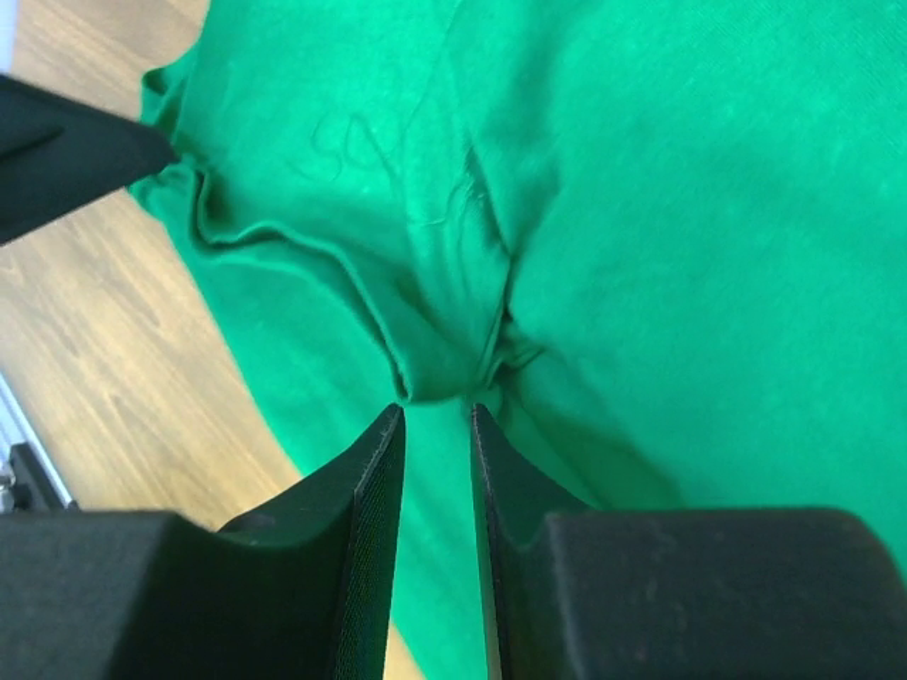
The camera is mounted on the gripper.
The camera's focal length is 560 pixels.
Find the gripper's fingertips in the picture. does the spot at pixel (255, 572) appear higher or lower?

In the picture, the spot at pixel (255, 572) appears lower than the gripper's fingertips.

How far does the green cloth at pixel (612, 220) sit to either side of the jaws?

That's 1.8 inches to the right.

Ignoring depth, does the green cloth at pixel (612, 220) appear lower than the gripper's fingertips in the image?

No.

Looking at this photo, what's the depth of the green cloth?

5.6 inches, roughly.

